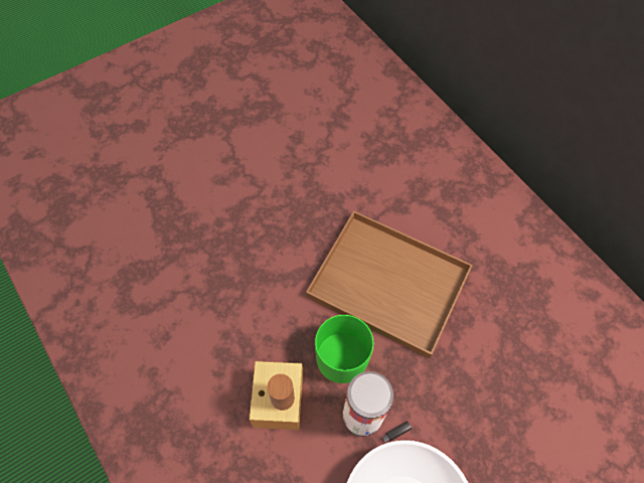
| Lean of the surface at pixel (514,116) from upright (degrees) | 0 |
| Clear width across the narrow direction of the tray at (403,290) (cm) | 15.1 |
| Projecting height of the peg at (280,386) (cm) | 6.1 |
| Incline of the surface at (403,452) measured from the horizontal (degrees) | 60 |
